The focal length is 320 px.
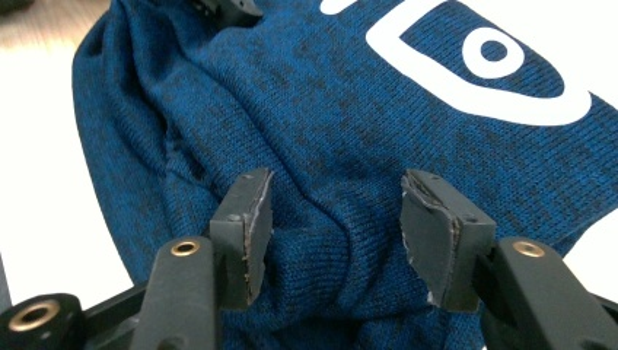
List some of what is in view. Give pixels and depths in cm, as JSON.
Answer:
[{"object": "knit", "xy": [328, 247], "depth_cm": 9.8}]

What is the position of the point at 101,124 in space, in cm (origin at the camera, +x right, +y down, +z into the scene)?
(-10.8, -2.6, 16.4)

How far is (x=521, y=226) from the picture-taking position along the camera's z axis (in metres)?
0.102

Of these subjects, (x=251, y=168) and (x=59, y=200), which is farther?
(x=59, y=200)

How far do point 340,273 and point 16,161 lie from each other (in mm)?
183

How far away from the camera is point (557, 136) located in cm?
11.9

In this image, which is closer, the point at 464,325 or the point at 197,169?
the point at 464,325

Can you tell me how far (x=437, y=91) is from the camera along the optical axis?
14.7cm

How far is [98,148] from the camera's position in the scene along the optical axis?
6.22 inches

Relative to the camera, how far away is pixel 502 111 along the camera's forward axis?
5.57 inches

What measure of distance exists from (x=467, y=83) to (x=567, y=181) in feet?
0.207

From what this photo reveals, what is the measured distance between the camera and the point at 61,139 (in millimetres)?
173

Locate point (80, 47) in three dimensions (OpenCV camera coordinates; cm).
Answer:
(-13.4, -7.5, 18.5)

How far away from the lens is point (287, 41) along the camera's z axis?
0.541 feet

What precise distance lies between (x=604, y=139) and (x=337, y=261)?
105 mm

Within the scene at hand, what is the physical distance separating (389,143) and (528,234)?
0.055m

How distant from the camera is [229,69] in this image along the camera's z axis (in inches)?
6.11

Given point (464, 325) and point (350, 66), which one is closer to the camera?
point (464, 325)
